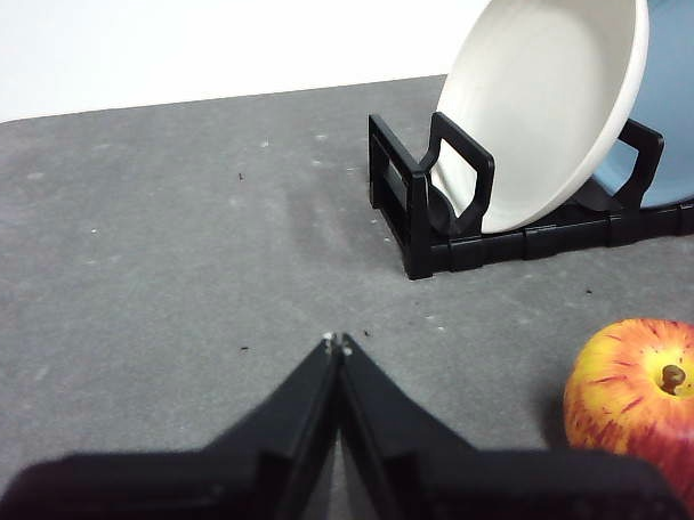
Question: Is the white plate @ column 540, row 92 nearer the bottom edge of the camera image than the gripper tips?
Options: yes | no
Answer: no

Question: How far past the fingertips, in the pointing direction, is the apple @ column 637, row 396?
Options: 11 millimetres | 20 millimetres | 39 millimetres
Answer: 39 millimetres

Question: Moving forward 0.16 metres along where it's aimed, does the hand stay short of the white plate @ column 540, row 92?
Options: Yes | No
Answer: Yes

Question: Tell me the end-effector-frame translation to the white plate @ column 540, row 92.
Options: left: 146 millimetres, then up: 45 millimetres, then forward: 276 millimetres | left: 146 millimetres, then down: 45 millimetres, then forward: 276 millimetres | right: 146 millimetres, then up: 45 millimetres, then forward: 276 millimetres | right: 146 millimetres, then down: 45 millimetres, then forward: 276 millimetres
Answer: right: 146 millimetres, then up: 45 millimetres, then forward: 276 millimetres

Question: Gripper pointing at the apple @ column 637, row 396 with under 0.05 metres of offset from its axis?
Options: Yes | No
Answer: No

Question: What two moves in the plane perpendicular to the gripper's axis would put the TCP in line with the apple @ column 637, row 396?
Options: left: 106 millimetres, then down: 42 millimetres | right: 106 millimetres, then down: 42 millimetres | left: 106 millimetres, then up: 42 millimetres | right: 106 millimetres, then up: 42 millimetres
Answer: right: 106 millimetres, then down: 42 millimetres

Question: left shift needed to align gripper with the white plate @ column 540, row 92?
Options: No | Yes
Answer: No

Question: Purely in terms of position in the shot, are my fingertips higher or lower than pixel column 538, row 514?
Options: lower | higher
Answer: higher

